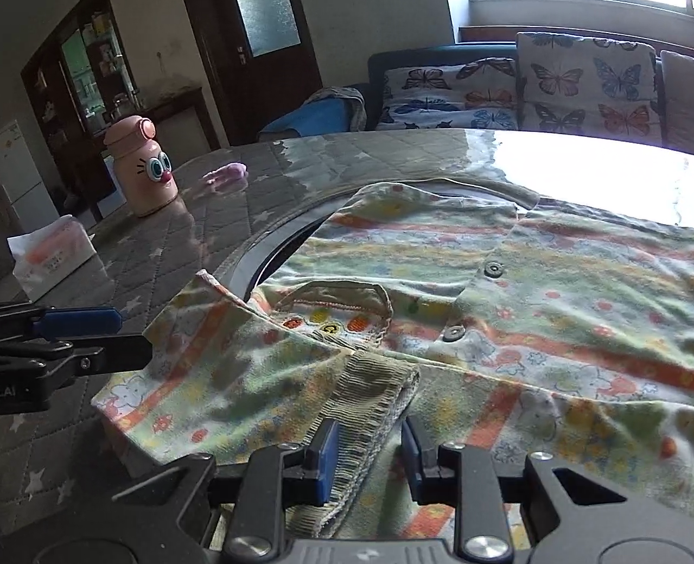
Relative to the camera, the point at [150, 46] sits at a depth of 7.9 feet.
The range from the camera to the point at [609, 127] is 4.2 feet.
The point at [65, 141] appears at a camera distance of 12.0 feet.
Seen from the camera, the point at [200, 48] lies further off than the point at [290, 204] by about 6.1 feet.
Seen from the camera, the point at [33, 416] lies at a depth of 0.8 feet.
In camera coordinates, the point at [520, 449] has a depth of 0.5 feet.
